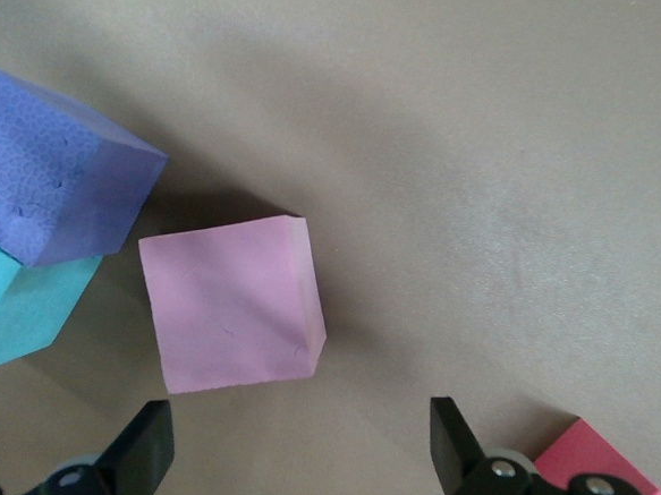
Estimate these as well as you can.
Q: Please compare the point at (x=2, y=307) and the point at (x=578, y=134) and say which is nearer to the camera.
A: The point at (x=2, y=307).
Q: Could you tell me how far apart the point at (x=391, y=446) and the point at (x=2, y=307) really are (millimeters)?
A: About 189 millimeters.
Q: camera to the point at (x=370, y=216) distance pls
Use millimeters.
A: About 218 millimeters.
